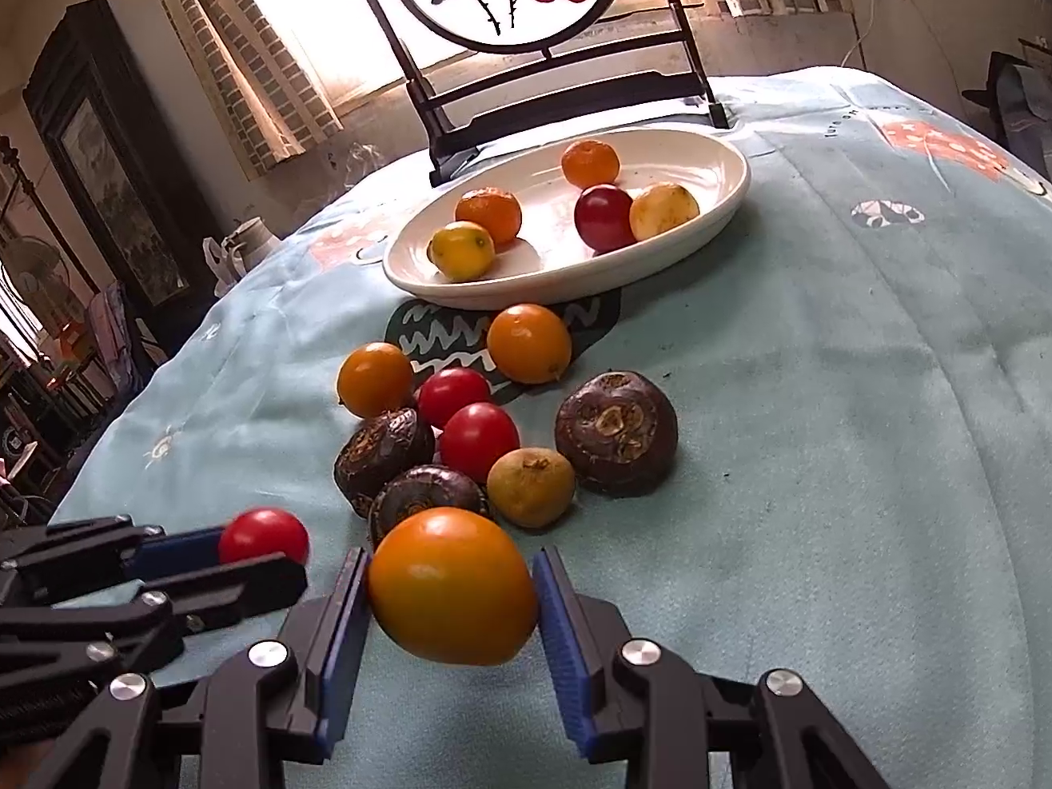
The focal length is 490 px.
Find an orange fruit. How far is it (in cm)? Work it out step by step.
Location: (531, 348)
Edges: (486, 344), (571, 344)
Apparent span = 571 − 486 = 85 px
Physical span ≈ 3.7 cm
Distance from the camera = focal length × physical span / apparent span = 490 × 3.7 / 85 = 21.3 cm
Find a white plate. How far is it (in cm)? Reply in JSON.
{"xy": [664, 157], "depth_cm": 31.2}
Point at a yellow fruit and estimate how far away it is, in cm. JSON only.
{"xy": [460, 248], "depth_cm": 27.8}
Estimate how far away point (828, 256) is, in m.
0.178
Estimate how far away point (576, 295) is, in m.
0.227
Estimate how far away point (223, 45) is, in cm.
86.3
